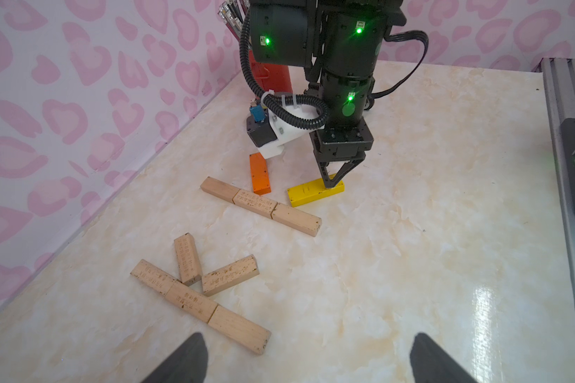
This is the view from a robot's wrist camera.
In the pointing direction, the distance still to close between the jaws and the orange block at (260,177) is 33.1 cm.
In the pointing direction, the distance still to close between the jaws and the yellow block at (310,192) is 28.7 cm.
In the pointing direction, the distance still to close between the jaws and the three-block stem at (200,304) is 15.9 cm.
The lateral shift required before the jaws line up with the orange block at (260,177) is 8.4 cm to the left.
